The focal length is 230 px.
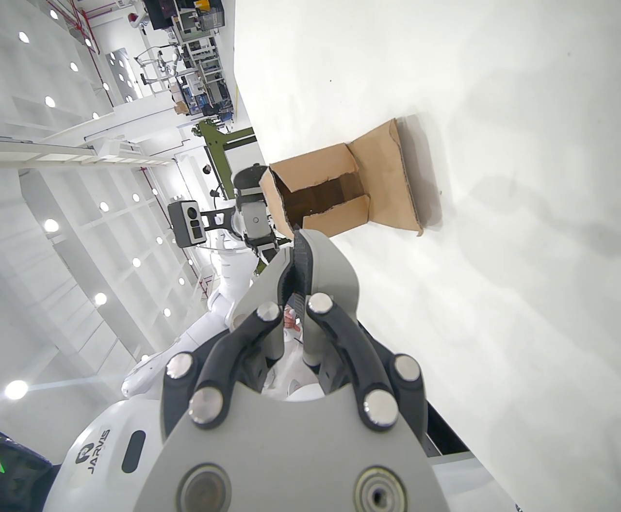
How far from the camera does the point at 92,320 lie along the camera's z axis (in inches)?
149.11

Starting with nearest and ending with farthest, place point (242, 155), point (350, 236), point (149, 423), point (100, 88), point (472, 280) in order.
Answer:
point (472, 280) < point (350, 236) < point (149, 423) < point (242, 155) < point (100, 88)

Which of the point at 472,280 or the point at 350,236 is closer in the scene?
the point at 472,280

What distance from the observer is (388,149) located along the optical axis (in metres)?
0.16

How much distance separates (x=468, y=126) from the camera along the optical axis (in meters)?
0.10

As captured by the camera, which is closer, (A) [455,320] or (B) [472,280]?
(B) [472,280]

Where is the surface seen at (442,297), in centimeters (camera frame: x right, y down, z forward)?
(10.1, 4.3, 16.9)

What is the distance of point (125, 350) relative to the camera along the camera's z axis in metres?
4.17

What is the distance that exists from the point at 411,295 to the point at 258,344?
180 mm

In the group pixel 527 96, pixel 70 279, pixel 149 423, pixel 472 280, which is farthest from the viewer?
pixel 70 279

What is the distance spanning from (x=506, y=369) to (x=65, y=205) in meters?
5.65

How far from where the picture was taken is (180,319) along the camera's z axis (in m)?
5.78

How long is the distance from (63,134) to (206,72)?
8.979ft

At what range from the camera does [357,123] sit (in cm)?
18.6

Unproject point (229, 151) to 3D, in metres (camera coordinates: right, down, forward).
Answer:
(-0.333, -0.384, 0.976)

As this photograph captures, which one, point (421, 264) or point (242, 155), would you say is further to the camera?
point (242, 155)

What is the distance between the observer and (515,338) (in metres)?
0.12

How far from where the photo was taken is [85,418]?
315.2 cm

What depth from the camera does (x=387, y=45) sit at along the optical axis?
125mm

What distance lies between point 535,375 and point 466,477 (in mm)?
558

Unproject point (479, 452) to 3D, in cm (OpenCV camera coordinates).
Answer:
(16.6, 20.6, 19.7)

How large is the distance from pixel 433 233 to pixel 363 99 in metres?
0.11

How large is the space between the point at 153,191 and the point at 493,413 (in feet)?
25.61
